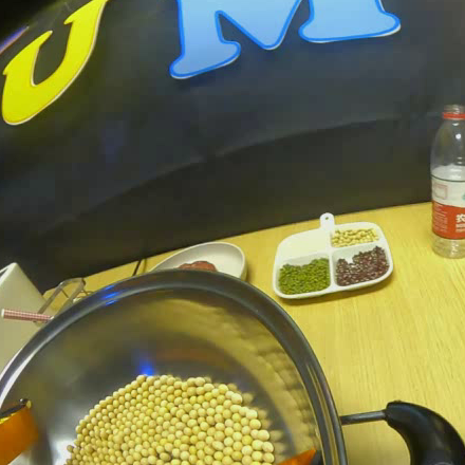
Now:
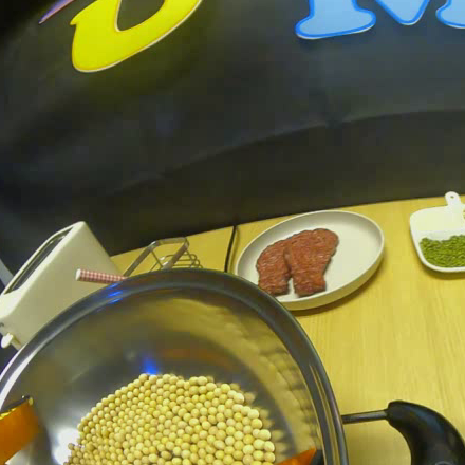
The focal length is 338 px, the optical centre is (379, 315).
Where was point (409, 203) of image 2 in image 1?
[289, 228]
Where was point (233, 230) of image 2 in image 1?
[138, 264]
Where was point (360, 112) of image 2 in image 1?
[231, 144]
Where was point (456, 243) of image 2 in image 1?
[313, 267]
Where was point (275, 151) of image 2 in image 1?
[163, 189]
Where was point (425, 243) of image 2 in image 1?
[284, 270]
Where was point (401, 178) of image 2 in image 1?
[278, 203]
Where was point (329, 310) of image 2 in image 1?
hidden
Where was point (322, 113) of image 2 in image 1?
[198, 149]
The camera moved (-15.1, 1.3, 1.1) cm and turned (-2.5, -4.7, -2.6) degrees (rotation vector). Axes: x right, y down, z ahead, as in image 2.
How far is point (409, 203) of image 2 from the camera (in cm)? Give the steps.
Match in image 1: (289, 228)
Lens distortion: too large to triangulate
Estimated depth ≈ 54.5 cm
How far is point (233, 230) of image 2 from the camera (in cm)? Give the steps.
Match in image 1: (138, 264)
Lens distortion: too large to triangulate
Estimated depth ≈ 53.5 cm
